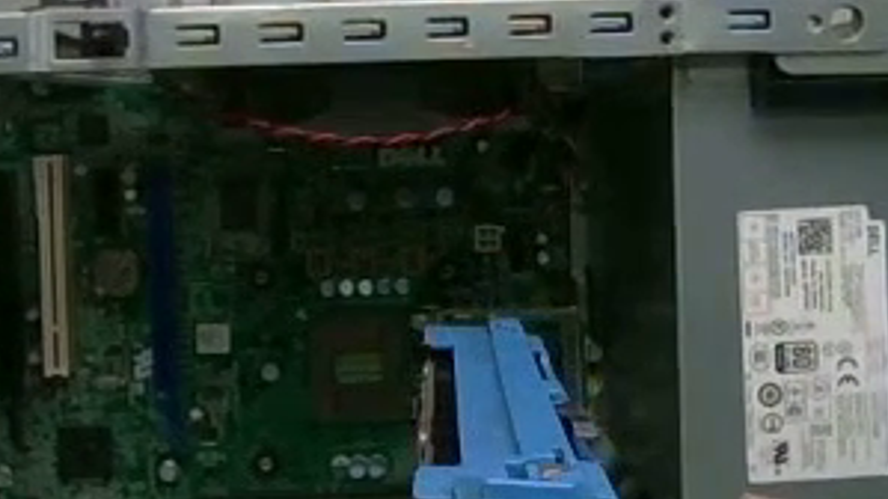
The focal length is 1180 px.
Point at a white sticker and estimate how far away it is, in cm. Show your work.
Location: (818, 331)
Opposite edges: (811, 208), (822, 479)
Span in the image = sqrt((822 - 811)**2 + (479 - 208)**2) = 271 px
Real span ~ 7.7 cm
Distance from the camera = focal length * real span / span in the image = 1180 * 7.7 / 271 = 33.5 cm
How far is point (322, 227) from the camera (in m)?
0.467
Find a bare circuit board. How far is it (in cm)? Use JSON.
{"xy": [203, 292], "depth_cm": 46.6}
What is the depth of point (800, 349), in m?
0.332
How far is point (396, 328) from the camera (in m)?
0.468
